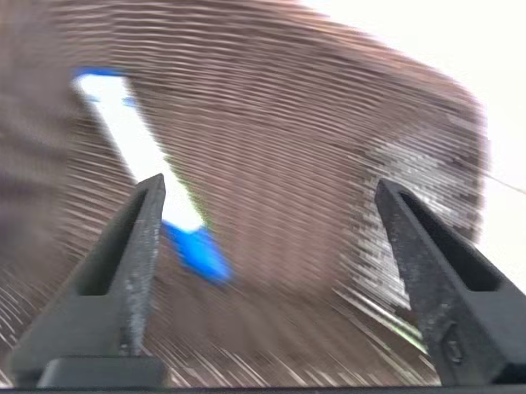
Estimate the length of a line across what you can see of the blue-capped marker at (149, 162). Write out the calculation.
True size ≈ 17.5 cm
Edges: (92, 68), (223, 282)
Apparent size = √((223 - 92)² + (282 - 68)²) = 251 px
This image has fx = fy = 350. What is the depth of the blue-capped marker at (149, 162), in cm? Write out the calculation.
Depth = focal length × true size / apparent size = 350 × 17.5 / 251 = 24.4 cm
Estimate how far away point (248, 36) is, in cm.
20.3
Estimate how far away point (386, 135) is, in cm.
27.3
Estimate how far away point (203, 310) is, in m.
0.262
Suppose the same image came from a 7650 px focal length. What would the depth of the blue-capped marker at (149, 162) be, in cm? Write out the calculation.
Depth = focal length × true size / apparent size = 7650 × 17.5 / 251 = 533.4 cm
